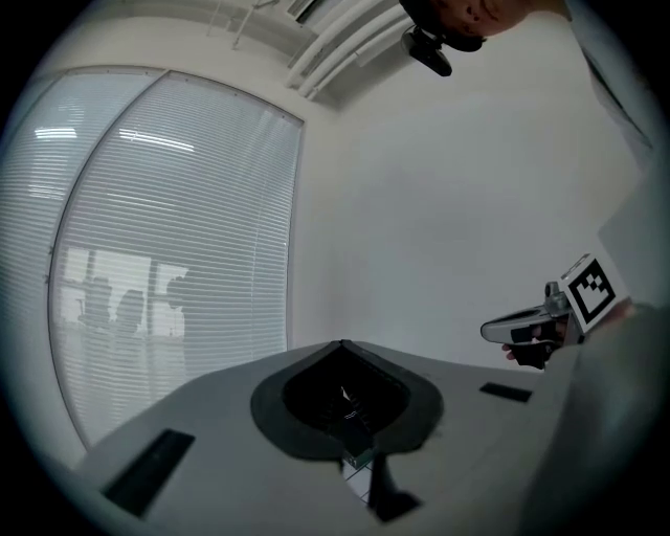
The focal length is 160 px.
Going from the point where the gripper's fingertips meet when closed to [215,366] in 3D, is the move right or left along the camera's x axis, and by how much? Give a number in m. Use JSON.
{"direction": "left", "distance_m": 0.461}

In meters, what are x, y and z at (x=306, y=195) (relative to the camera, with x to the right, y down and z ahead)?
(-0.170, -0.399, 0.827)

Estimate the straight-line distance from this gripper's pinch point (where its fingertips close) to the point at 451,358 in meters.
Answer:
0.562

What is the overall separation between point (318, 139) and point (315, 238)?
77.8 cm

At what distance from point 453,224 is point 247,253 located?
31.93 inches

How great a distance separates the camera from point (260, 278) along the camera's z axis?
2.060ft

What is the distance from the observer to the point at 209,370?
1.403 ft

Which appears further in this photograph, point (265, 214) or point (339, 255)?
point (339, 255)

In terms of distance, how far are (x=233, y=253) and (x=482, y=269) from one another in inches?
35.56

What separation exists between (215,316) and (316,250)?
552 mm

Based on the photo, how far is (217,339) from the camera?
47.4cm

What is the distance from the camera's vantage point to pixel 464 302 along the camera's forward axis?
0.438 meters

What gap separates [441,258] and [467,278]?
0.387ft

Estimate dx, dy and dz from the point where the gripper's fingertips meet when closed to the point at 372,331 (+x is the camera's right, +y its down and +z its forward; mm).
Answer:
(154, 243, 572)

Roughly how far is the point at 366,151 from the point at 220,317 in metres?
1.149

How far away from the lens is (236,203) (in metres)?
0.586

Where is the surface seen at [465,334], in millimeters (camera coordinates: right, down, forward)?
(427, 226, 415)

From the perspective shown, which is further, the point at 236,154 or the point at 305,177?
the point at 305,177

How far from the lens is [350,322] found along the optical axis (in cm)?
78.4

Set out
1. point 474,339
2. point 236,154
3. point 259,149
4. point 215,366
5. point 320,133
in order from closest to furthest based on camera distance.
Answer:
point 474,339 < point 215,366 < point 236,154 < point 259,149 < point 320,133

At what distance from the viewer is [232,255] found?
1.848 feet

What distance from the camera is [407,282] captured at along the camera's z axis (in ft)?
1.953

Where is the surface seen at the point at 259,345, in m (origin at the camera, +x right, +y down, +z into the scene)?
(-0.320, 0.329, 0.575)

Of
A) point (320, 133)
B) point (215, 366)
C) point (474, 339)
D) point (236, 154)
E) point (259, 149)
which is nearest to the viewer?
point (474, 339)

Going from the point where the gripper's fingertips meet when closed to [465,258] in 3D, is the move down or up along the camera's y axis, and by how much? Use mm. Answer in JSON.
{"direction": "up", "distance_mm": 83}

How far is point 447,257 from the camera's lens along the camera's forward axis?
19.55 inches

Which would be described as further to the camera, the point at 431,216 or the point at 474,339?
the point at 431,216
